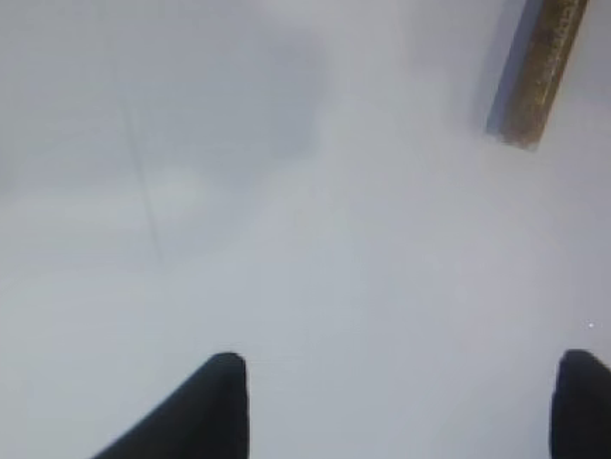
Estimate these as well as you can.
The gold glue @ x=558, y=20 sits 146 mm from the gripper's fingertips.
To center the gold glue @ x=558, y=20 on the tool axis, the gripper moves 50 mm to the right and 52 mm up.
